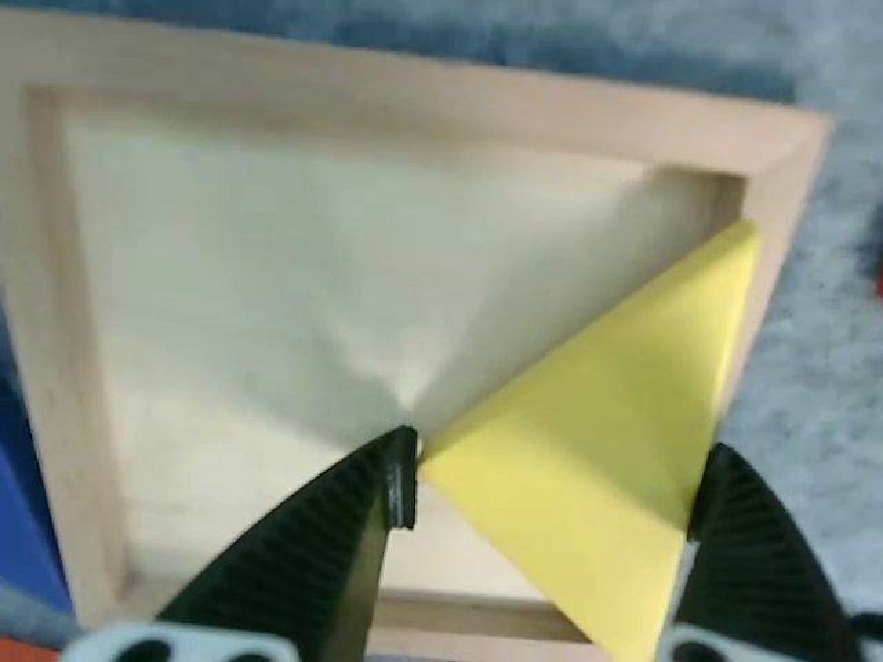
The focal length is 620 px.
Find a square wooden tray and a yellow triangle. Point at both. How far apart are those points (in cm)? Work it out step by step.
Square wooden tray: at (414, 82), depth ≈ 8.3 cm
Yellow triangle: at (606, 442), depth ≈ 10.4 cm
Difference across the image ≈ 6.0 cm
Depth difference = 10.4 − 8.3 = 2.1 cm
Distance = √(difference across the image² + depth difference²) = √(6.0² + 2.1²) = 6.4 cm
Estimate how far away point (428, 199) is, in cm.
9.7
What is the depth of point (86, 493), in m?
0.117
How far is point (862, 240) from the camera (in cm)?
10.1
